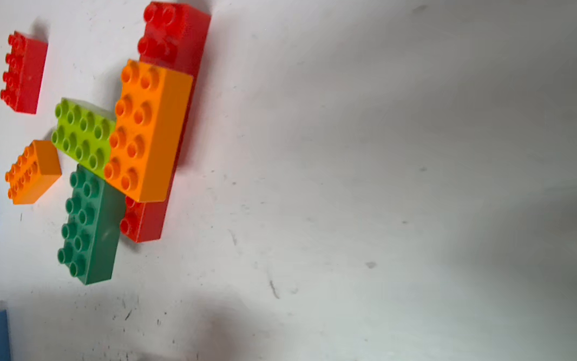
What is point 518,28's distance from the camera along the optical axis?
5.48 inches

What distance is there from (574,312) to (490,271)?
0.069ft

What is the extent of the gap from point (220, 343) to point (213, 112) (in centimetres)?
11.8

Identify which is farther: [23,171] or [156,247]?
[23,171]

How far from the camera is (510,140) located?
0.14m

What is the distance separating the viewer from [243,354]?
18.8cm

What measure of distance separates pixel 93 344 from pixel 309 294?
0.632 feet

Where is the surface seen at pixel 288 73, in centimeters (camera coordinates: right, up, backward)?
(-0.2, 4.7, -17.7)

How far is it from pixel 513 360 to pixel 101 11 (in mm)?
291

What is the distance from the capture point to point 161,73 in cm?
16.5

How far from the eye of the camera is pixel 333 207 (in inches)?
6.56

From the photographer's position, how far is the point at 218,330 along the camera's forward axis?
196mm

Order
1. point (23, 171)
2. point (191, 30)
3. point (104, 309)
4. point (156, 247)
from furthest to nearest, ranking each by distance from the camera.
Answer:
point (23, 171)
point (104, 309)
point (156, 247)
point (191, 30)

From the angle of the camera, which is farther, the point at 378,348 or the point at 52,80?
the point at 52,80

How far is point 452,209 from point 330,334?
0.07 m

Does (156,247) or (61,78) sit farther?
(61,78)

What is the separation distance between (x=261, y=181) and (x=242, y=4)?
3.37 inches

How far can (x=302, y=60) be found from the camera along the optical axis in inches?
6.83

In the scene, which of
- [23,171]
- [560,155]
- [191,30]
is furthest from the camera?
[23,171]

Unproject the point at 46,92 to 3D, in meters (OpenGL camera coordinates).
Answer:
(-0.218, 0.076, -0.289)

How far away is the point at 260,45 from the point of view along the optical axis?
0.603 ft

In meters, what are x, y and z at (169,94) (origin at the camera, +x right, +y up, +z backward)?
(-0.058, 0.039, -0.169)

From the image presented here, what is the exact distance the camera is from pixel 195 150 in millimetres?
205
